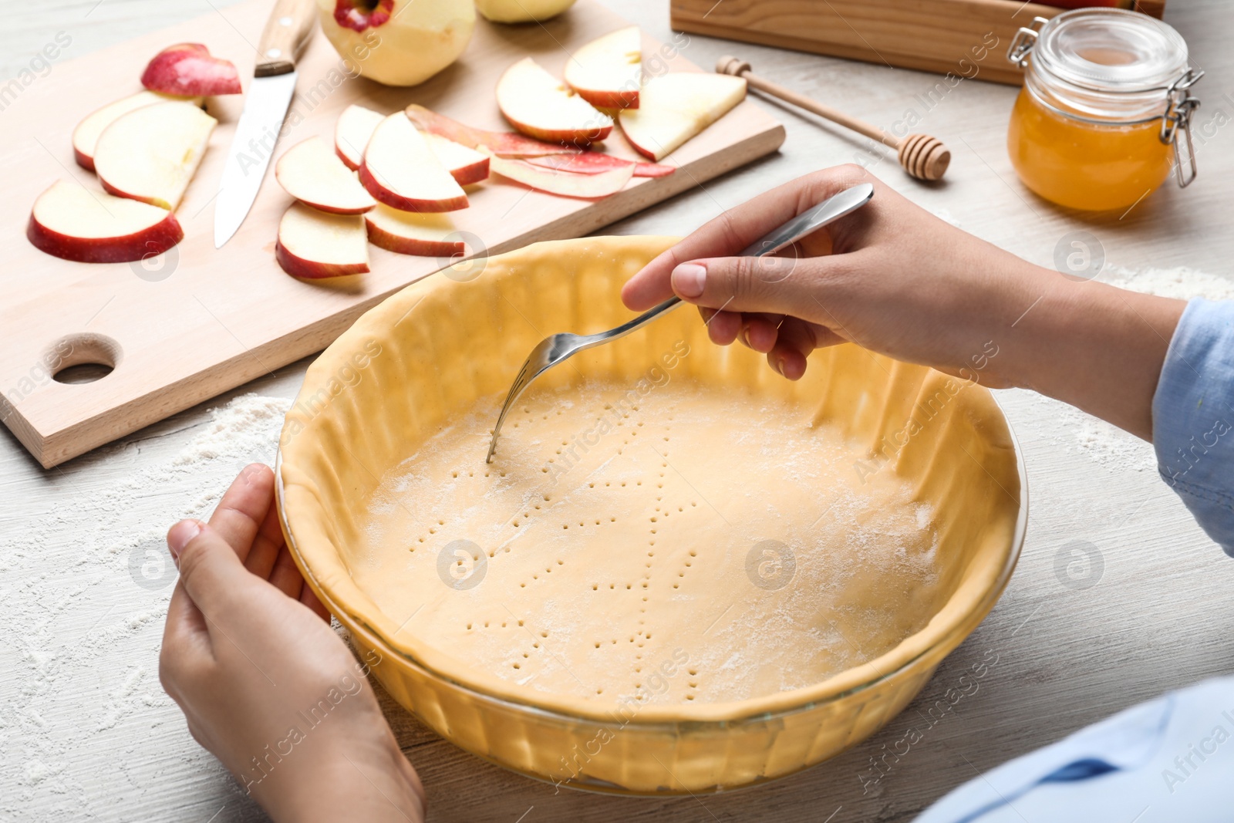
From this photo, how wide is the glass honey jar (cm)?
The width of the glass honey jar is 8.2 cm.
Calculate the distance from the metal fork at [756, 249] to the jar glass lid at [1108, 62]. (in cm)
distance from the metal fork at [756, 249] to the jar glass lid at [1108, 62] is roughly 24.7 cm
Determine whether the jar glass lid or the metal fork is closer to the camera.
Looking at the jar glass lid and the metal fork, the camera sits closer to the metal fork.
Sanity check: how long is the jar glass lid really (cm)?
Tip to tip, the jar glass lid measures about 7.2 cm.
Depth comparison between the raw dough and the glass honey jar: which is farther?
Of the two, the raw dough and the glass honey jar, the farther is the glass honey jar.
